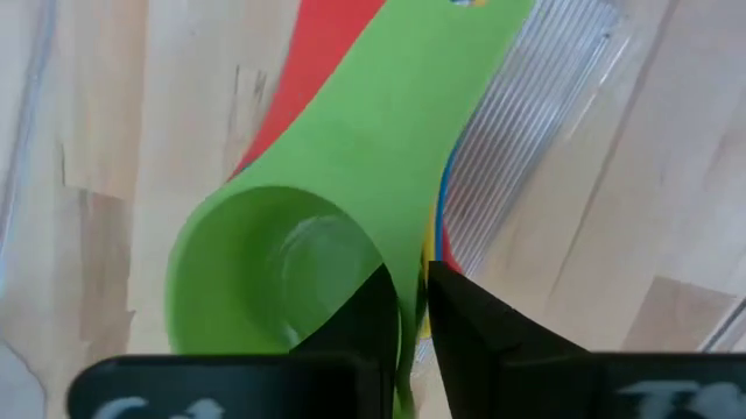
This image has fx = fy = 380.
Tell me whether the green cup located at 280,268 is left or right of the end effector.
Left, judging by the image.
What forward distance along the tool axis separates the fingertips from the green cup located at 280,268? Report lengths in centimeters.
3.0 cm.
